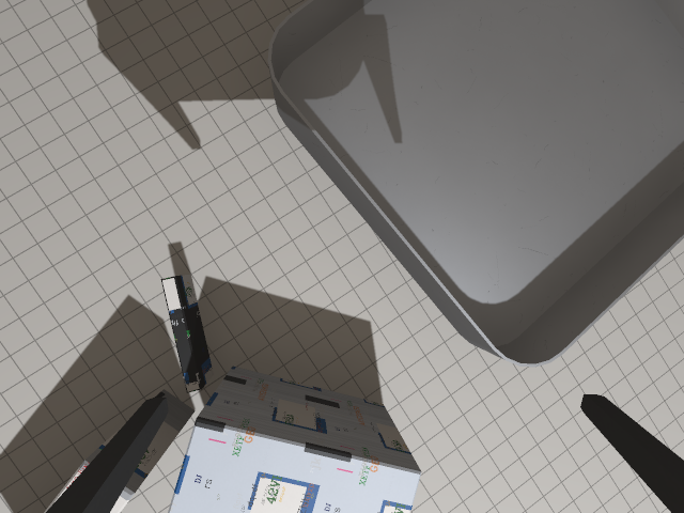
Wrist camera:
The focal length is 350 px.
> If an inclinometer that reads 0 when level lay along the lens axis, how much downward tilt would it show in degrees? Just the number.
84
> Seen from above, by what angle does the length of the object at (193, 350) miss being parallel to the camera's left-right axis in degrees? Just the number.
77
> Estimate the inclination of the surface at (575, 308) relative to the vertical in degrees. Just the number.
0
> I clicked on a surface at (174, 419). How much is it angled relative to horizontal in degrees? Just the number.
90
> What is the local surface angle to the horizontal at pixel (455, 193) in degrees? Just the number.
0
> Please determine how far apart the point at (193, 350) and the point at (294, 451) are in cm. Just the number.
7.5
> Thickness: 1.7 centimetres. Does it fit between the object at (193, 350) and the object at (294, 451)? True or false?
false
